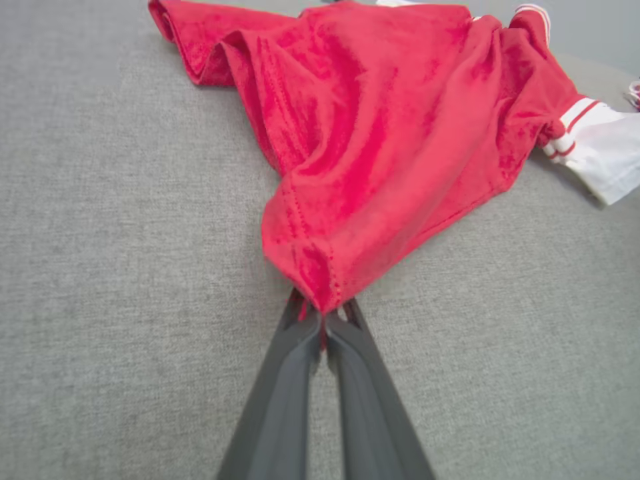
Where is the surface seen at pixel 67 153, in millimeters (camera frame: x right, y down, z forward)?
(-122, -42, 160)

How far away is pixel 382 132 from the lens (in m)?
0.192

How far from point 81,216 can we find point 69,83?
97mm

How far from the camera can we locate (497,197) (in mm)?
207

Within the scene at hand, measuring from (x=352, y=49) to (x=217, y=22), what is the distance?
89 millimetres

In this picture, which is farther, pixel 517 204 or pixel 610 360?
pixel 517 204

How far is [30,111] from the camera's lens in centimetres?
17.0

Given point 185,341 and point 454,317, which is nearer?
point 185,341

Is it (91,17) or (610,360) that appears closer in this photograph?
(610,360)

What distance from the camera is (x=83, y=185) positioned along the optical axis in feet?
0.499

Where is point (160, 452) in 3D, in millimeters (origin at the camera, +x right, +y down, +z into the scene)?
(-56, 74, 110)

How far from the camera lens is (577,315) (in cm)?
17.8

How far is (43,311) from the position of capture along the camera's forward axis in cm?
12.2

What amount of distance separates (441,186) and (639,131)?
0.584 ft

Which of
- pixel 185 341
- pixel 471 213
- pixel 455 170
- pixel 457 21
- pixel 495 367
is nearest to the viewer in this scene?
pixel 185 341

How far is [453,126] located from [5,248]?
223 millimetres

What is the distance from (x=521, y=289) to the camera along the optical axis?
176mm

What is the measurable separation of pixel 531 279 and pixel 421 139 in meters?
0.103

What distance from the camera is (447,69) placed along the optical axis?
25.1cm

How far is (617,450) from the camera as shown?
0.144 meters

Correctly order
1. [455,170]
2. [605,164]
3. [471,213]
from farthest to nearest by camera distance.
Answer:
[605,164] → [471,213] → [455,170]

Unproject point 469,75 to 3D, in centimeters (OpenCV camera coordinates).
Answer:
(10.6, -11.7, 23.2)

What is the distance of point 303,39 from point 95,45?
0.135 m
